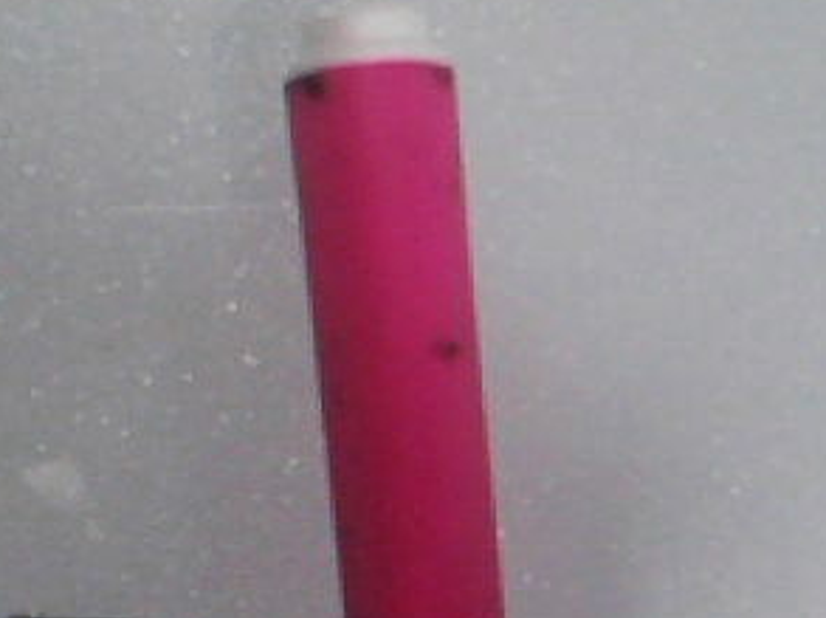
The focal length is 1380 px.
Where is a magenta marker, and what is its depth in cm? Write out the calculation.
Location: (370, 103)
Opposite edges: (344, 590), (501, 576)
Size in pixels = sqrt((501 - 344)**2 + (590 - 576)**2) = 158 px
Physical size ~ 1.5 cm
Depth = focal length * physical size / size in pixels = 1380 * 1.5 / 158 = 13.1 cm
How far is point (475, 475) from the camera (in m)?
0.128
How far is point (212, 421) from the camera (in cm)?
13.8
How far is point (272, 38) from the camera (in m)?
0.135
